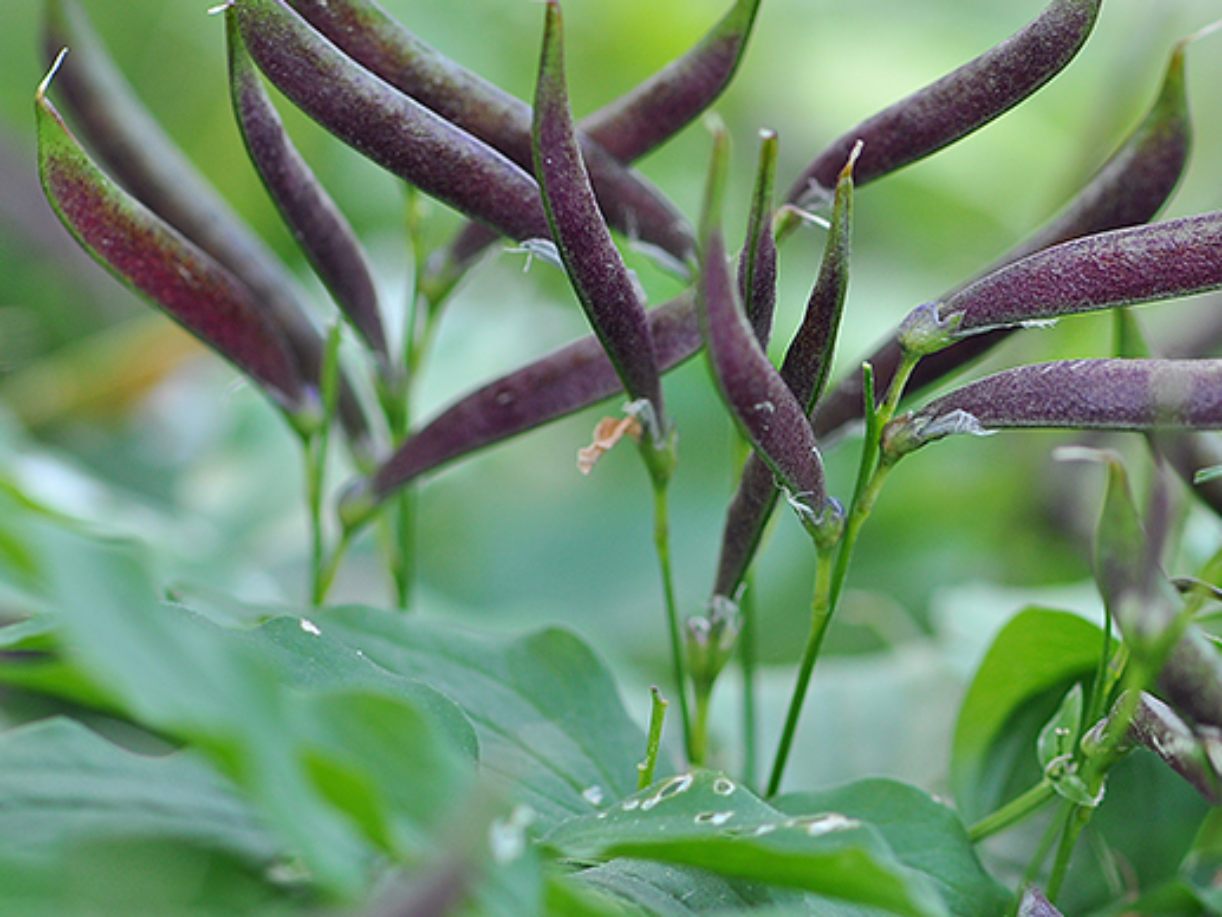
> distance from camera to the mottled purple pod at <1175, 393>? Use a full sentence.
From the look of it, the mottled purple pod at <1175, 393> is 19.6 centimetres from the camera.
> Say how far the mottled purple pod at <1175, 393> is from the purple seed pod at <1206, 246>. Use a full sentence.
The vector from the mottled purple pod at <1175, 393> to the purple seed pod at <1206, 246> has a length of 1.4 centimetres.
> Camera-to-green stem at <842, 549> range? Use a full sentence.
Measured from the camera, the green stem at <842, 549> is 21.0 centimetres away.
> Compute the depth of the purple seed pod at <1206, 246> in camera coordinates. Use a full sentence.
The purple seed pod at <1206, 246> sits 20.3 centimetres from the camera.
